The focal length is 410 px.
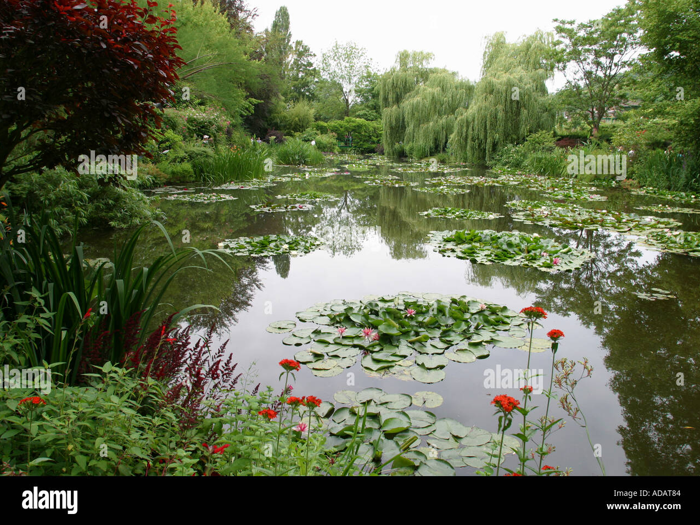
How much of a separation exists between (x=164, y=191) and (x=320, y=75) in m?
39.3

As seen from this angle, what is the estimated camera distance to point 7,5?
6.16ft

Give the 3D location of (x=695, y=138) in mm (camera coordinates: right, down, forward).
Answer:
(7601, -2738, 9084)

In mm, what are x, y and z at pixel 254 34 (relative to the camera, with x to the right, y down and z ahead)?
(-7243, -17256, 31397)

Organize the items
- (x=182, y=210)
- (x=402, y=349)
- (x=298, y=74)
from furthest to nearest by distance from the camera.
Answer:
(x=298, y=74), (x=182, y=210), (x=402, y=349)

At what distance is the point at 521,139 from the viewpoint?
54.3 feet

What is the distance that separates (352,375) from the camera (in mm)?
2488

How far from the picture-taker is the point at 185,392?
192 centimetres

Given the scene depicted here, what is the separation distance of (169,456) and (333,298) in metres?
2.45

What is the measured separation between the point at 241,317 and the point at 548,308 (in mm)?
2583

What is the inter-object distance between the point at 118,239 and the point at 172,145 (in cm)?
629

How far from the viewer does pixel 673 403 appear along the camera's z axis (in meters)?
2.22

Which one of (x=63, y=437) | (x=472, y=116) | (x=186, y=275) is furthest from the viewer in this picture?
(x=472, y=116)

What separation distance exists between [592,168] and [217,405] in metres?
14.3

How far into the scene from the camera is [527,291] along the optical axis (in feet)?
12.9

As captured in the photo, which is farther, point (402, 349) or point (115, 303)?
point (402, 349)

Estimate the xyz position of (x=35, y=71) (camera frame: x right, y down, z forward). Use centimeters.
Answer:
(-156, -95, 206)

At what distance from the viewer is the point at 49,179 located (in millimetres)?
4789

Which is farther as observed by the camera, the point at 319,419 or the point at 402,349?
the point at 402,349

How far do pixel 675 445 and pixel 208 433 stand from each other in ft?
6.80

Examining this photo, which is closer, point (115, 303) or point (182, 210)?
point (115, 303)

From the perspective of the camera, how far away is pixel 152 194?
364 inches

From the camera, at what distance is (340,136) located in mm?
34627
